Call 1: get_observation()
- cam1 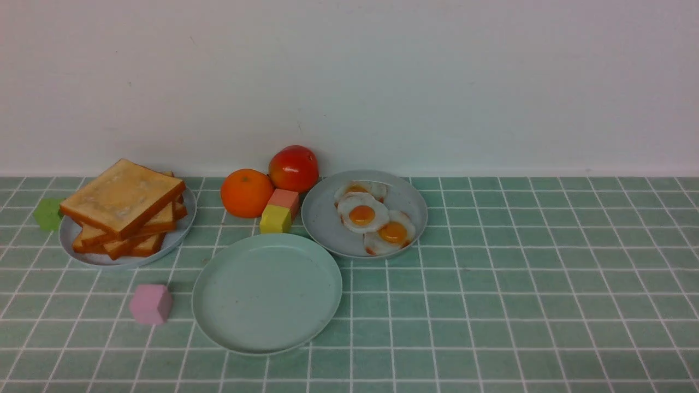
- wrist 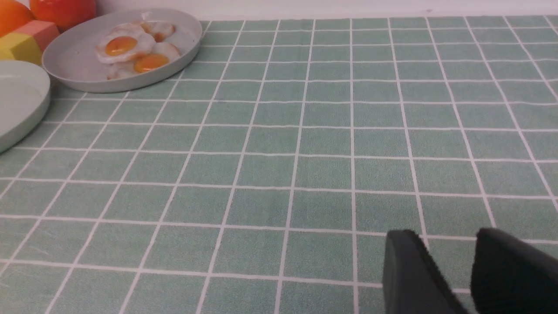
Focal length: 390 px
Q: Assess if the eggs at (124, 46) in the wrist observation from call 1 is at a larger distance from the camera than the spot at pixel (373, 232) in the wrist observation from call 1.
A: Yes.
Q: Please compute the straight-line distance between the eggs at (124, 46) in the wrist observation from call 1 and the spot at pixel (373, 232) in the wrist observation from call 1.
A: The straight-line distance between the eggs at (124, 46) in the wrist observation from call 1 and the spot at pixel (373, 232) in the wrist observation from call 1 is 37.6cm.
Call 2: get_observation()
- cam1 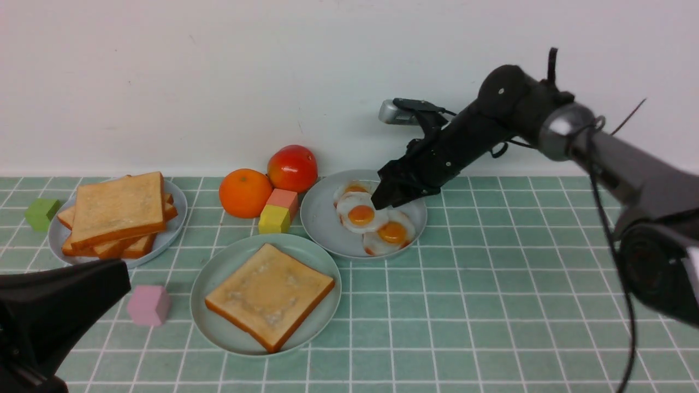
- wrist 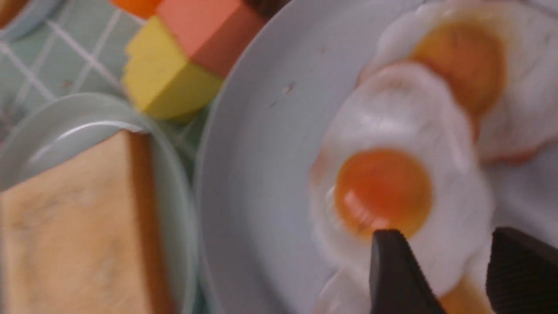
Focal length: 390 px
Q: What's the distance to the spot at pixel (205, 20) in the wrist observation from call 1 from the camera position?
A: From where the picture was taken, the spot at pixel (205, 20) in the wrist observation from call 1 is about 57.0cm away.
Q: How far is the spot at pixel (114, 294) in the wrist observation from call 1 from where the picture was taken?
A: From the lens, the spot at pixel (114, 294) in the wrist observation from call 1 is about 26.2cm away.
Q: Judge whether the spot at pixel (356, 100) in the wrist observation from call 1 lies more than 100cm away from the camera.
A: No.
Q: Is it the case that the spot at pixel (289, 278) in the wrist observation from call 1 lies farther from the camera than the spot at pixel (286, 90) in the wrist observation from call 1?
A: No.
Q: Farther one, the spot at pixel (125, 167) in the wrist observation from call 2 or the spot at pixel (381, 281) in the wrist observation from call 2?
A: Of the spot at pixel (125, 167) in the wrist observation from call 2 and the spot at pixel (381, 281) in the wrist observation from call 2, the one farther from the camera is the spot at pixel (125, 167) in the wrist observation from call 2.
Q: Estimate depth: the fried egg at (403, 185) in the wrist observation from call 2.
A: The range from the camera to the fried egg at (403, 185) in the wrist observation from call 2 is 15.1cm.
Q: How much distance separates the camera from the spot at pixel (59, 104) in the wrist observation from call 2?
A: The spot at pixel (59, 104) in the wrist observation from call 2 lies at roughly 26.4cm from the camera.
